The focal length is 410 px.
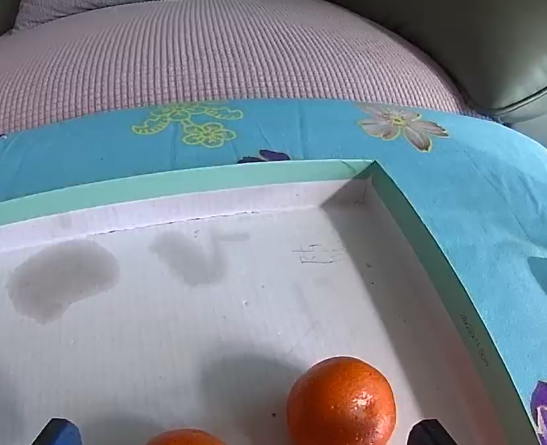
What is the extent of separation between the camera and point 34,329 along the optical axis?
15.5 cm

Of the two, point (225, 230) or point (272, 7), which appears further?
point (272, 7)

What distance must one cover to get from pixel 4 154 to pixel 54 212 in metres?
0.121

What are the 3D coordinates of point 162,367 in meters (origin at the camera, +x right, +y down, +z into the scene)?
(-0.044, 0.056, 0.149)

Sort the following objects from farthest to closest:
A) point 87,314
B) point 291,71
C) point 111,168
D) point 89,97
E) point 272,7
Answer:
point 272,7 > point 291,71 > point 89,97 > point 111,168 > point 87,314

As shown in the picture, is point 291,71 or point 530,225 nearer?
point 530,225

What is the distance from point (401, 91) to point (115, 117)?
0.288 meters

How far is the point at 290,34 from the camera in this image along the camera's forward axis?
0.452 meters

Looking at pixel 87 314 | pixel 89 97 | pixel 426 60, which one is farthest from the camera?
pixel 426 60

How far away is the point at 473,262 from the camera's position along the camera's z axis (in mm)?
211

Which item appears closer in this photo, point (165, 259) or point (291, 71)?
point (165, 259)

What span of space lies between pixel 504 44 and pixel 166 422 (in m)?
0.512

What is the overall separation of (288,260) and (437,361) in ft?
0.280

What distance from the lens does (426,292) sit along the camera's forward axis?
0.182 meters

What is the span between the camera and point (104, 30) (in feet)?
1.476

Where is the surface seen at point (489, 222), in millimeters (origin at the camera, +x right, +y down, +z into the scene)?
(142, -6, 241)

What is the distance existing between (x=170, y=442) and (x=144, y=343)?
0.060 metres

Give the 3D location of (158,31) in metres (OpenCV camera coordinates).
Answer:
(-0.131, -0.237, 0.441)

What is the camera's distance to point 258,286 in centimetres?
18.4

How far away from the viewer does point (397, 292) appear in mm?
190

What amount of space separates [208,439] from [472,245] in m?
0.187

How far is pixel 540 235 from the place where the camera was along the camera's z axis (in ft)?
0.792

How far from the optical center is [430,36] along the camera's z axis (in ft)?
1.617
